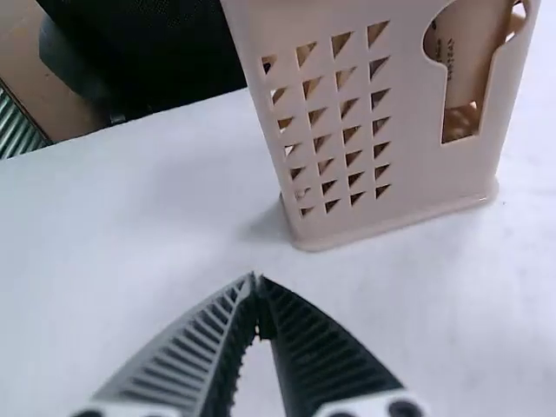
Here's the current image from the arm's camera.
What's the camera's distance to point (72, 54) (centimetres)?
I'd estimate 62.4 cm.
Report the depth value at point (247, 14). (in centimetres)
That's 15.3 cm.
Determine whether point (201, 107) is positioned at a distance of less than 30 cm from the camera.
no
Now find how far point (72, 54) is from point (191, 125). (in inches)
14.0 in
